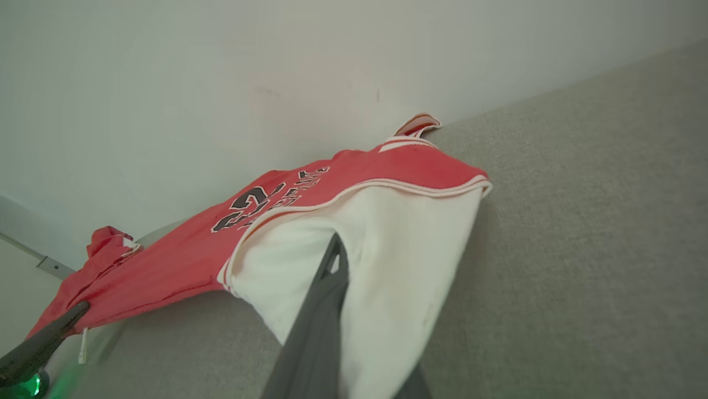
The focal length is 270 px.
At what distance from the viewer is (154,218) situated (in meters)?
0.766

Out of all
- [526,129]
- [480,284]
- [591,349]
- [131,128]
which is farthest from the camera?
[131,128]

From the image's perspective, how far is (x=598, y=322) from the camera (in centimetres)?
10.3

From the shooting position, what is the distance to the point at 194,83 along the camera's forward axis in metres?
0.447

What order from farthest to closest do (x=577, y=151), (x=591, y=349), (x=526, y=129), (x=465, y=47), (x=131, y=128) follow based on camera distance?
(x=131, y=128) > (x=465, y=47) > (x=526, y=129) > (x=577, y=151) > (x=591, y=349)

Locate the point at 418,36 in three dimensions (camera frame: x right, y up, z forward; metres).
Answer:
(0.082, 0.235, 0.344)

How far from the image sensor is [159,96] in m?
0.478

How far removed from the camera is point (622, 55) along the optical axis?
313mm

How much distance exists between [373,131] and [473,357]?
1.283 ft

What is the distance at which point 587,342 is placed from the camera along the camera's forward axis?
100 millimetres

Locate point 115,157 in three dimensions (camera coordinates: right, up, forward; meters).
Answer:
(-0.561, 0.144, 0.615)

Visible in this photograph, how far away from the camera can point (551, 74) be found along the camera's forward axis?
0.343 metres

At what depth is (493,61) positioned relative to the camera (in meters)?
0.347

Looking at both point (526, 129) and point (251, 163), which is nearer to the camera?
point (526, 129)

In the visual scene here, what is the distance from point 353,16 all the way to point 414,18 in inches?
3.04

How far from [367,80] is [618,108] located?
299mm

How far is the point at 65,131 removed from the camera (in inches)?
23.10

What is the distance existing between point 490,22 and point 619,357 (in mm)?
373

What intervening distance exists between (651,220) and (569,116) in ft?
0.364

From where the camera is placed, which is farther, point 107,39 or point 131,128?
point 131,128

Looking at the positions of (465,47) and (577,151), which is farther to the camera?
(465,47)

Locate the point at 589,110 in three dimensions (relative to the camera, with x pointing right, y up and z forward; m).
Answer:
(0.171, 0.079, 0.190)

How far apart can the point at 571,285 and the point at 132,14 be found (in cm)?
60.9
